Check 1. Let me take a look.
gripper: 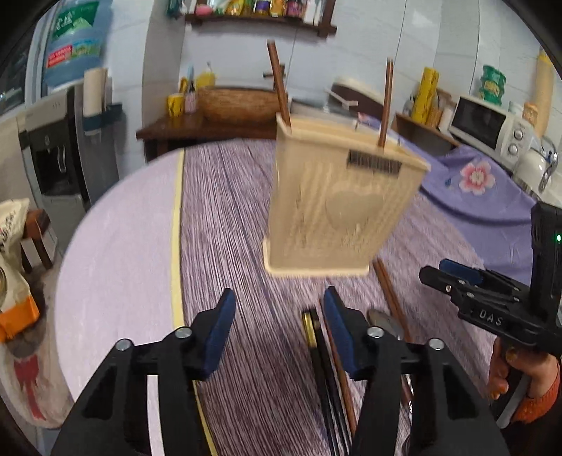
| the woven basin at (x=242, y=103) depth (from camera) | 649 millimeters |
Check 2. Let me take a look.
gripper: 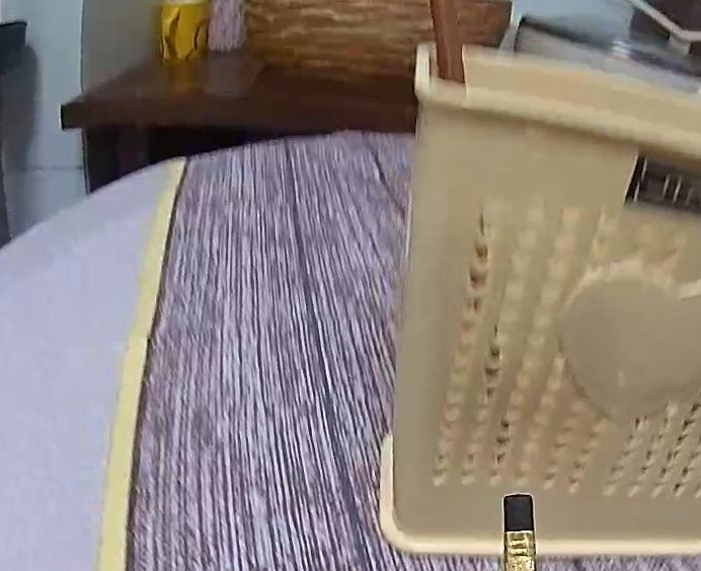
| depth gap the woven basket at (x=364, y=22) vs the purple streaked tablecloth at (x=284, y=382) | 446 millimeters |
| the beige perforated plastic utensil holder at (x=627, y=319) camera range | 145 millimeters |
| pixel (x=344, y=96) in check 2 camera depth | 770 millimeters |
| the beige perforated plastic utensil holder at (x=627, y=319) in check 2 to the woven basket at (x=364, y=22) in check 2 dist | 674 millimeters |
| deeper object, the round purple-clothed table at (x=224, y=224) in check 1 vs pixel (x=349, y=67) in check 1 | pixel (x=349, y=67) in check 1 |
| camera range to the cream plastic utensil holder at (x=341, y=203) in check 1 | 177 millimeters |
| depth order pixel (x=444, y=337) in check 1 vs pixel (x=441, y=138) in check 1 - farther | pixel (x=441, y=138) in check 1 |
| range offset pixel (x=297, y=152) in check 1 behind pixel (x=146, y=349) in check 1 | 77 millimeters |
